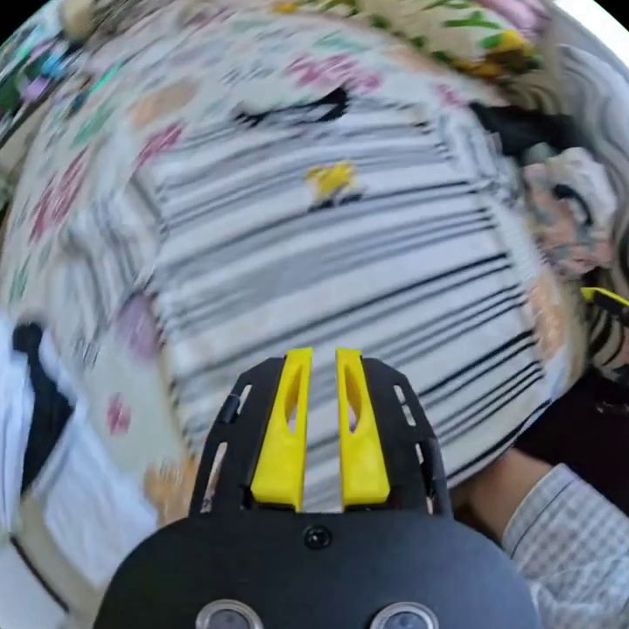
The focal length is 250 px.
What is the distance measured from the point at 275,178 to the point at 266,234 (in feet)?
0.33

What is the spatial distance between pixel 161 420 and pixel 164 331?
134 mm

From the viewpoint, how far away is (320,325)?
13.52 inches

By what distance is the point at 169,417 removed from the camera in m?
0.31

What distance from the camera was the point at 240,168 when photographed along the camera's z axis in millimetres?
369

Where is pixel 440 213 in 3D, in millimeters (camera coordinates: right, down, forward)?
(218, -183, 384)

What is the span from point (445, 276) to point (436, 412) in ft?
0.73

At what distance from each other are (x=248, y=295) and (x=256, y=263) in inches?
1.87

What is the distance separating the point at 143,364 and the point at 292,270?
0.882 feet

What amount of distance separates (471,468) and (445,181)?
1.731 ft

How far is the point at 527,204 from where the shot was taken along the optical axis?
0.43 metres

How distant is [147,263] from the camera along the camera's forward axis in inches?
13.36

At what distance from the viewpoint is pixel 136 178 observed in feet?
1.17

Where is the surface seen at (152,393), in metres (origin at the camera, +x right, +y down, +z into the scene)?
(-0.247, 0.112, 0.315)

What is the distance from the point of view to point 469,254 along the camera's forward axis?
37.9cm

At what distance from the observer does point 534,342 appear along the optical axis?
359 millimetres

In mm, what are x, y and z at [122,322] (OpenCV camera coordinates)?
(-305, 4, 325)

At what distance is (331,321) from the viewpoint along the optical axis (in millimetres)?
345
